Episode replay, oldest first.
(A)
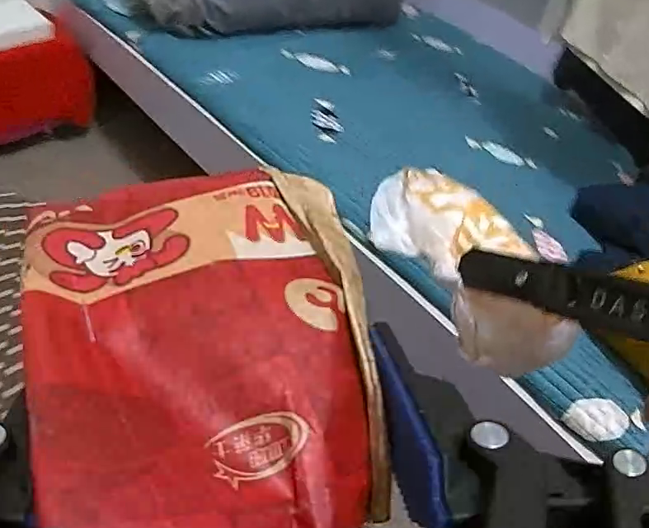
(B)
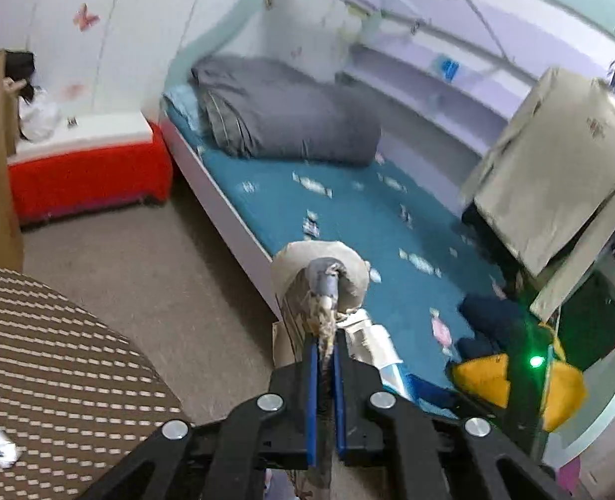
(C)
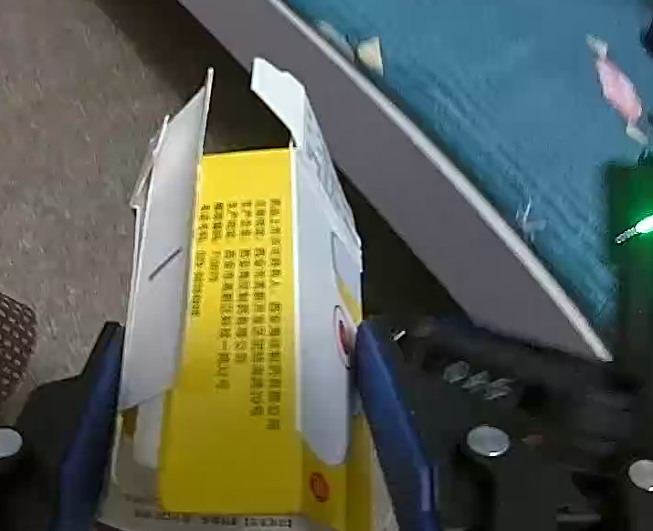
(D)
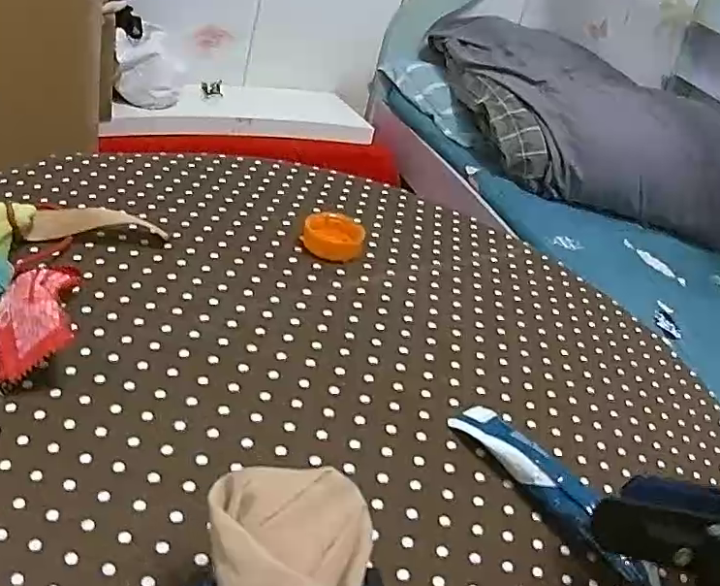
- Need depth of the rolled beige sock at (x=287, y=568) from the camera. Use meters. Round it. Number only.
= 0.10
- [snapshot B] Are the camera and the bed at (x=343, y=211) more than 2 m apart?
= Nope.
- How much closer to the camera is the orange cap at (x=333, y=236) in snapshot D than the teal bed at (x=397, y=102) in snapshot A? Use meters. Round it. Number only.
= 0.83
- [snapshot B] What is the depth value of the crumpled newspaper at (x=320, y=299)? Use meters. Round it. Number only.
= 0.11
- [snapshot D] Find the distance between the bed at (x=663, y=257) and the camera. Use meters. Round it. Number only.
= 1.30
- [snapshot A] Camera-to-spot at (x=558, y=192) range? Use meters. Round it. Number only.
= 1.02
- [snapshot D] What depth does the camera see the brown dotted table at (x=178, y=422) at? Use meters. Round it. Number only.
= 0.19
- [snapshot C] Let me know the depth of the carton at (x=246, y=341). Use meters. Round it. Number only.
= 0.10
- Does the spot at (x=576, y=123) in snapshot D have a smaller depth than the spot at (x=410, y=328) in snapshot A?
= Nope.
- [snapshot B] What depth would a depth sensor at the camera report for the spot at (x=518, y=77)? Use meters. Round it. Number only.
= 1.12
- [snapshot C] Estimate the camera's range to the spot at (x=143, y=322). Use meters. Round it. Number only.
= 0.11
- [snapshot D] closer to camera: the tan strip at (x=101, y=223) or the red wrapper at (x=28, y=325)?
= red wrapper
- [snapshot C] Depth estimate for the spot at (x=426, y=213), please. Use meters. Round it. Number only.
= 0.58
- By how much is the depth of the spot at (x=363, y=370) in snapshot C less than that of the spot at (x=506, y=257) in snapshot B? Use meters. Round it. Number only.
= 1.08
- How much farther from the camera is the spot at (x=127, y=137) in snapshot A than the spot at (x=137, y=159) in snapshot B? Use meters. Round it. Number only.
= 0.34
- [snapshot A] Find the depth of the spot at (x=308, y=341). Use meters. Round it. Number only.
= 0.10
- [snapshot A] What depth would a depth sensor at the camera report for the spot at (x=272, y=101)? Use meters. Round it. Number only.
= 1.00
